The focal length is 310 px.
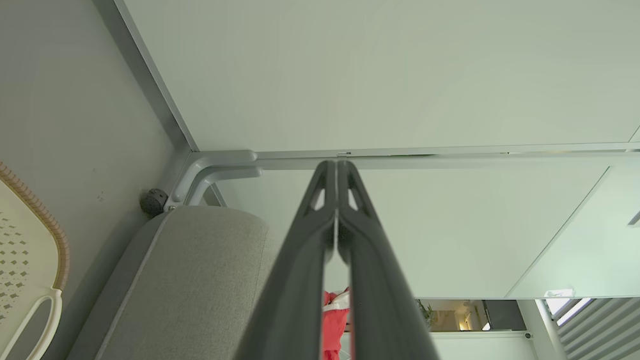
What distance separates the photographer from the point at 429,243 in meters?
1.14

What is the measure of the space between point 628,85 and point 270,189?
909 mm

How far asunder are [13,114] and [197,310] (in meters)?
0.41

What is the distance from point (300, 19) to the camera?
57.4cm

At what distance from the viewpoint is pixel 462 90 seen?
0.67 metres

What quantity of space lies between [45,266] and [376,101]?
25.03 inches

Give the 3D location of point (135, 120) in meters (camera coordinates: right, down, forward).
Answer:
(-0.427, -0.138, 0.719)

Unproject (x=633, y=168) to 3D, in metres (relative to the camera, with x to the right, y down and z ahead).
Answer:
(0.838, -0.028, 0.791)

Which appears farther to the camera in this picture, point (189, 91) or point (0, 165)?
point (189, 91)

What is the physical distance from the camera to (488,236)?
107.9cm

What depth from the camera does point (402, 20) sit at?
562mm

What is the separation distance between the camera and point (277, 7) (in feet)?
1.84

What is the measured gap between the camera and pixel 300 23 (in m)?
0.58

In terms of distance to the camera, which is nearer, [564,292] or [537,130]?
[537,130]

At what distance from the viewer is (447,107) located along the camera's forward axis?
27.80 inches

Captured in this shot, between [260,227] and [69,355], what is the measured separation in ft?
1.24

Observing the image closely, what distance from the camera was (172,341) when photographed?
1.647 feet

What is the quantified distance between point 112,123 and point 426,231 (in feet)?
3.12

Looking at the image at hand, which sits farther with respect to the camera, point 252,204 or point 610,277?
point 610,277

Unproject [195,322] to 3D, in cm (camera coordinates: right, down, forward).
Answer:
(-19.8, 22.8, 52.1)

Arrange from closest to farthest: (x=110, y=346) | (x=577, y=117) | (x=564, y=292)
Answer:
(x=110, y=346) < (x=577, y=117) < (x=564, y=292)

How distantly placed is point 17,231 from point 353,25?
0.59 m

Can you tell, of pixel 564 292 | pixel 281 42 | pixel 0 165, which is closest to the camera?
pixel 0 165
